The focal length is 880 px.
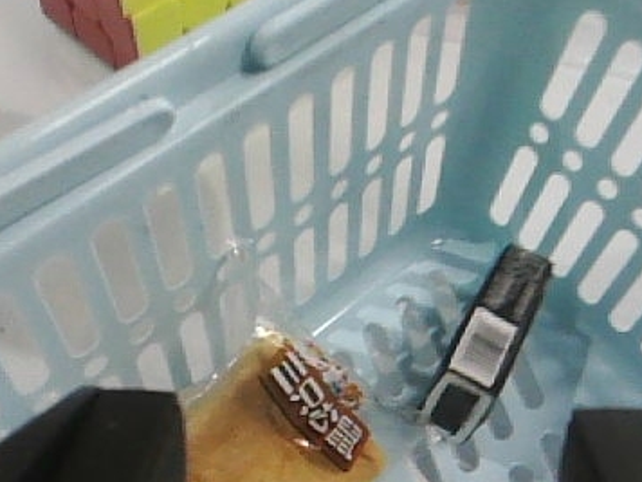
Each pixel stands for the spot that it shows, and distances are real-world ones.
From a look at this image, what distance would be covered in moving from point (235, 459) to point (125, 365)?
0.053 m

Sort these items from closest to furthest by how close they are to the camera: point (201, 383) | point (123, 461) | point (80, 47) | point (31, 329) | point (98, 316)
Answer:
point (123, 461), point (31, 329), point (98, 316), point (201, 383), point (80, 47)

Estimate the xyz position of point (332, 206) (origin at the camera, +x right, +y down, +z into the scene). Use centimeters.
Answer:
(0.5, -1.4, 36.0)

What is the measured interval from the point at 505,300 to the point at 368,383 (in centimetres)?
7.9

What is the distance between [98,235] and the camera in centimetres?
27.1

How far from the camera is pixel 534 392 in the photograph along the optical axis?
0.400m

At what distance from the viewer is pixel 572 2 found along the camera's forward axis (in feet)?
1.058

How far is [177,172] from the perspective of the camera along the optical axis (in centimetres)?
27.5

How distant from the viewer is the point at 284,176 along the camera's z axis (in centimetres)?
31.8

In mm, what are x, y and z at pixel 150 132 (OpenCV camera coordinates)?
(-49, -31, 259)

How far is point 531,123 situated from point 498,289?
0.235ft

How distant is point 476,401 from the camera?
35.1cm

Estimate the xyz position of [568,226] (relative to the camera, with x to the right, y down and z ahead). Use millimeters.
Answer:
(110, -6, 385)

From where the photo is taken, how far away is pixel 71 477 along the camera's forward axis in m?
0.096

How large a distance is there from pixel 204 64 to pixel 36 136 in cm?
5.2

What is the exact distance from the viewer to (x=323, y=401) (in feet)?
1.083

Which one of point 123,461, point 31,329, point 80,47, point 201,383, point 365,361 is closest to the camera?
point 123,461

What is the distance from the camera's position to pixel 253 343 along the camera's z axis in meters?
0.338

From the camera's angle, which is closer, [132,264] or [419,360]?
[132,264]

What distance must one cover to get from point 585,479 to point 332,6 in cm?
20.6

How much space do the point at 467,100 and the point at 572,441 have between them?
278 millimetres

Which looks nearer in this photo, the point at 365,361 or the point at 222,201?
the point at 222,201

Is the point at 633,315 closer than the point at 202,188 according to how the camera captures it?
No
